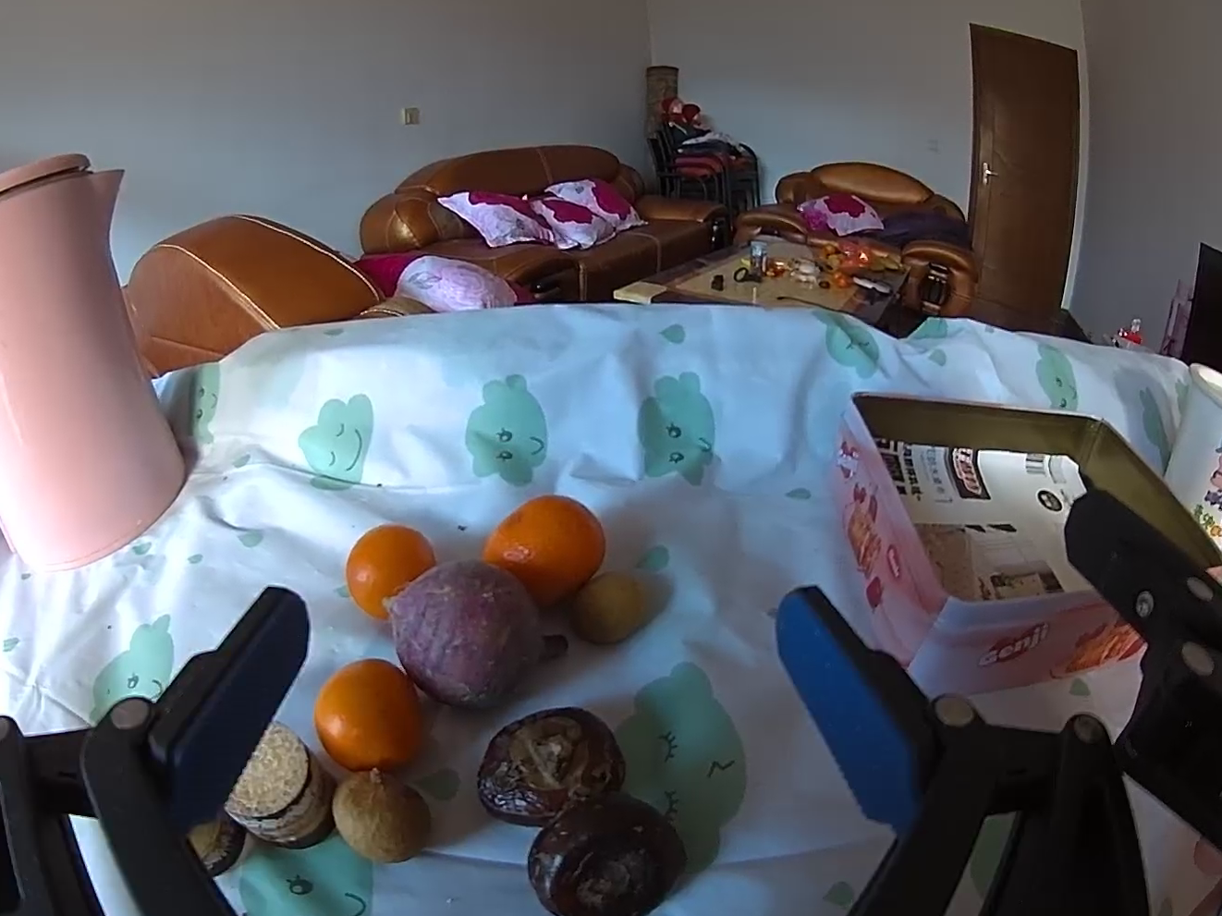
For a two-finger grasp, how wide is the small tan fruit near (610, 609)? (in centimetres)
2.9 cm
Taking depth into account, what's the distance between the small tan fruit near (610, 609) and the pink kettle near (71, 446)? (in centimetres)
28.2 cm
Which lies at a shorter distance from the camera: the pink kettle or the small tan fruit near (610, 609)?
the small tan fruit
